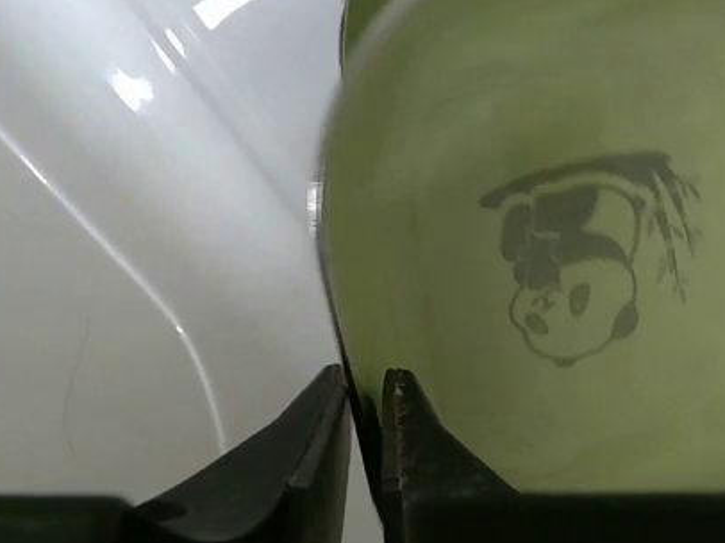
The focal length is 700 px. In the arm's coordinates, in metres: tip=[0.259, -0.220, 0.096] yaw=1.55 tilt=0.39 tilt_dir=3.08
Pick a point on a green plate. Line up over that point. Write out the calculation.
Green plate: pixel (641, 156)
Going straight down, the gripper lands at: (370, 299)
Offset right in the image ≈ 0.074 m
Offset up in the image ≈ 0.031 m
Image right, in the arm's axes = (cos(yaw), sin(yaw)) = (cos(1.55), sin(1.55)) = (0.021, 1.000)
Image up, in the arm's axes = (-sin(yaw), cos(yaw)) = (-1.000, 0.021)
Move = offset right × image right + offset up × image up = 0.074 × (0.021, 1.000) + 0.031 × (-1.000, 0.021) = (-0.029, 0.075) m
Target = tip + move = (0.259, -0.220) + (-0.029, 0.075) = (0.230, -0.145) m
Distance to move = √((-0.029)² + 0.075²) = 0.080 m
Lined up already (within 0.02 m)? 0.080 ≥ 0.02, so no
